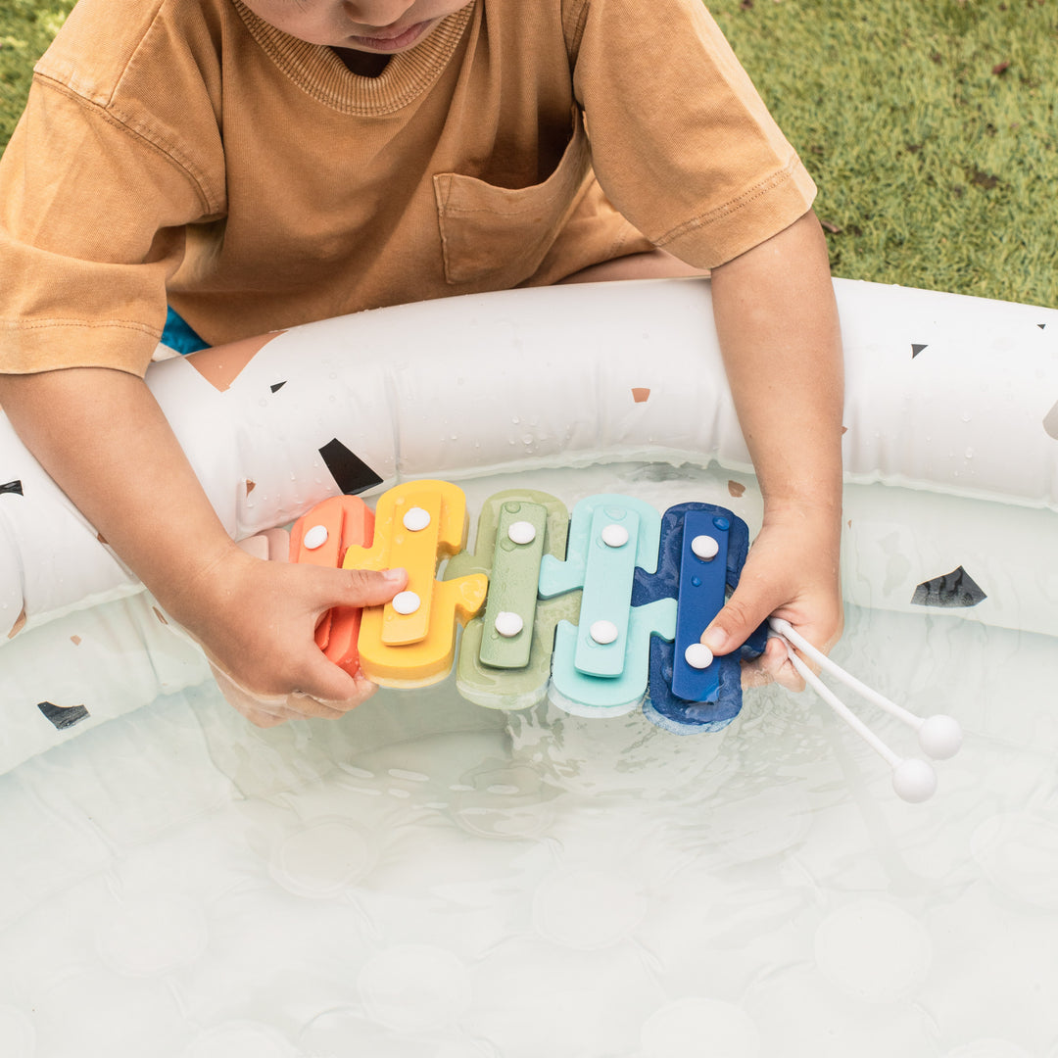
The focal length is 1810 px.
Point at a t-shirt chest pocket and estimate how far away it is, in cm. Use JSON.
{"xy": [505, 219], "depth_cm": 102.2}
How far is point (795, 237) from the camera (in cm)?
95.7
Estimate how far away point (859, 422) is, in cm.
98.3
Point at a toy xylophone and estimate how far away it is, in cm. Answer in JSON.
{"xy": [540, 599], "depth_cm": 92.7}
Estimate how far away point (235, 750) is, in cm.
99.2
